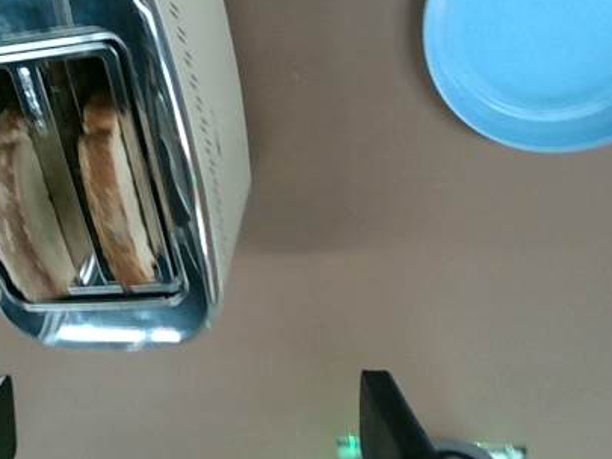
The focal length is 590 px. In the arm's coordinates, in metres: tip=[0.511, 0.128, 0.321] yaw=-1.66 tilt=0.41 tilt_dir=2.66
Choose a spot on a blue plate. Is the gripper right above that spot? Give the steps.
Blue plate: pixel (567, 0)
Going straight down, the gripper lands at: (282, 53)
Error right in the picture ≈ 0.198 m
Error up in the picture ≈ 0.046 m
Picture right, in the arm's axes = (cos(yaw), sin(yaw)) = (cos(-1.66), sin(-1.66)) = (-0.089, -0.996)
Picture up, in the arm's axes = (-sin(yaw), cos(yaw)) = (0.996, -0.089)
Move = error right × picture right + error up × picture up = 0.198 × (-0.089, -0.996) + 0.046 × (0.996, -0.089) = (0.028, -0.201) m
Target = tip + move = (0.511, 0.128) + (0.028, -0.201) = (0.539, -0.073) m
Distance to move = √(0.028² + (-0.201)²) = 0.203 m
Lined up (within 0.02 m)? 0.203 ≥ 0.02, so no
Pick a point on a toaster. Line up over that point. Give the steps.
Toaster: pixel (30, 26)
Going straight down, the gripper lands at: (282, 53)
Error right in the picture ≈ -0.110 m
Error up in the picture ≈ 0.063 m
Picture right, in the arm's axes = (cos(yaw), sin(yaw)) = (cos(-1.66), sin(-1.66)) = (-0.089, -0.996)
Picture up, in the arm's axes = (-sin(yaw), cos(yaw)) = (0.996, -0.089)
Move = error right × picture right + error up × picture up = -0.110 × (-0.089, -0.996) + 0.063 × (0.996, -0.089) = (0.073, 0.104) m
Target = tip + move = (0.511, 0.128) + (0.073, 0.104) = (0.584, 0.232) m
Distance to move = √(0.073² + 0.104²) = 0.127 m
Lined up already (within 0.02 m)? 0.127 ≥ 0.02, so no
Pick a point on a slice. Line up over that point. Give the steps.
Slice: pixel (17, 207)
Going straight down, the gripper lands at: (282, 53)
Error right in the picture ≈ -0.114 m
Error up in the picture ≈ -0.017 m
Picture right, in the arm's axes = (cos(yaw), sin(yaw)) = (cos(-1.66), sin(-1.66)) = (-0.089, -0.996)
Picture up, in the arm's axes = (-sin(yaw), cos(yaw)) = (0.996, -0.089)
Move = error right × picture right + error up × picture up = -0.114 × (-0.089, -0.996) + (-0.017) × (0.996, -0.089) = (-0.007, 0.115) m
Target = tip + move = (0.511, 0.128) + (-0.007, 0.115) = (0.504, 0.243) m
Distance to move = √((-0.007)² + 0.115²) = 0.115 m
Lined up already (within 0.02 m)? 0.115 ≥ 0.02, so no
